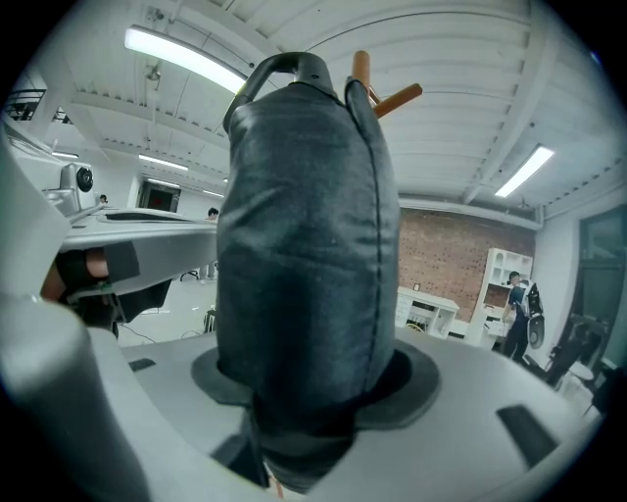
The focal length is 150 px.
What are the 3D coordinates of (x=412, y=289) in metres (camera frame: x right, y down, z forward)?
(1.998, 0.854, 2.671)

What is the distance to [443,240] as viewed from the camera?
240.2cm

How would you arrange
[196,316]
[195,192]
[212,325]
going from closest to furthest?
[212,325] → [196,316] → [195,192]

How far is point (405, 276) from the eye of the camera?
279.2cm

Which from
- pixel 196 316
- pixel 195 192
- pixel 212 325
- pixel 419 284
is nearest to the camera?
pixel 212 325

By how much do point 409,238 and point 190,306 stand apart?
4139 mm

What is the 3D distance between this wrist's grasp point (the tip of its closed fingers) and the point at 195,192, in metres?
6.664

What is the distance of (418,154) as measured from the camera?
1543 mm

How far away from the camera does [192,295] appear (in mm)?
2065

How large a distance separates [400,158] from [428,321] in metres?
2.956

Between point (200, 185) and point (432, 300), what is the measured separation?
715.9 centimetres

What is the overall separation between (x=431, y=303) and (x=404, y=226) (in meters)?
1.600

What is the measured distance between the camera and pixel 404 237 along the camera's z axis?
283.8cm

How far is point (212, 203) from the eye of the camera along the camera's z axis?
4.761 metres

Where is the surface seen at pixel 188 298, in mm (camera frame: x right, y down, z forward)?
(-2113, 835, 1938)

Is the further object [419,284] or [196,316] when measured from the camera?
[419,284]

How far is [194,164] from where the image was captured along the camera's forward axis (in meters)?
2.818

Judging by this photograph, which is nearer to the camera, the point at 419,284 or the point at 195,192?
the point at 419,284

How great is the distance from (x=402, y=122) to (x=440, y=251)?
2457 millimetres

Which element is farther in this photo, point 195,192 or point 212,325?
point 195,192

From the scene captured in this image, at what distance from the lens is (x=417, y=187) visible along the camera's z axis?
7.742 feet

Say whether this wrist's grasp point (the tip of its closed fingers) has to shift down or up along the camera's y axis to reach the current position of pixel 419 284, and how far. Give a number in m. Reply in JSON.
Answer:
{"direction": "down", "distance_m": 0.693}

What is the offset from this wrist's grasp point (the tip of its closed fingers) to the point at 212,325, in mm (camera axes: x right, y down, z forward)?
(-1143, 798, 1227)

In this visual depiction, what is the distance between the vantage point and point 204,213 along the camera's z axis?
4.621 m

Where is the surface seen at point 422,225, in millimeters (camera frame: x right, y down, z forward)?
(2194, -479, 2636)

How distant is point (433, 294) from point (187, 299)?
4493 mm
